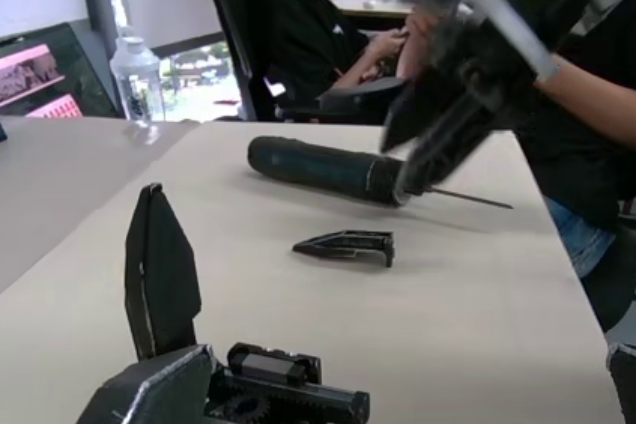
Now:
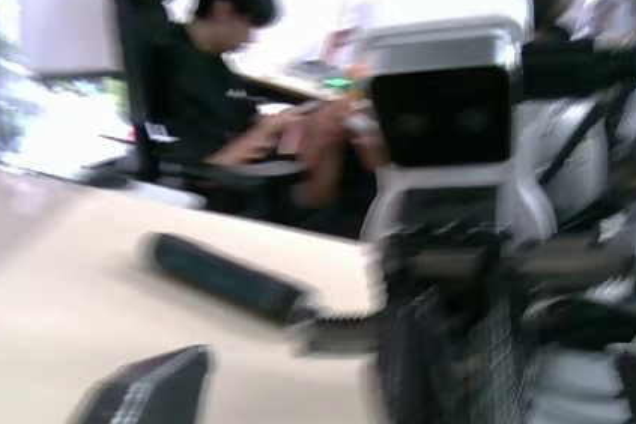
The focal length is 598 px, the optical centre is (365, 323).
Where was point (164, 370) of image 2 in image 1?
on the gripper
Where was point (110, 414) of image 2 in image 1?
on the gripper
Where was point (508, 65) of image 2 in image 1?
out of view
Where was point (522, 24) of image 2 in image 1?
out of view
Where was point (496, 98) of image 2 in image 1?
out of view
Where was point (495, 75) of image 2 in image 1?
out of view
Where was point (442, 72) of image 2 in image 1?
out of view
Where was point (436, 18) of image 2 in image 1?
out of view
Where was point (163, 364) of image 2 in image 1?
on the gripper
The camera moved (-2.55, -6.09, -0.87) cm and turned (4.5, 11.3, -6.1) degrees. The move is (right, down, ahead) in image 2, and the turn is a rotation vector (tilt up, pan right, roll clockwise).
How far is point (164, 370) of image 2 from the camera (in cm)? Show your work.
Same point in image 1: it moves with the camera, so can't triangulate
Estimated depth ≈ 8.3 cm
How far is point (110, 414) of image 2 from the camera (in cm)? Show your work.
Same point in image 1: it moves with the camera, so can't triangulate
Estimated depth ≈ 7.0 cm
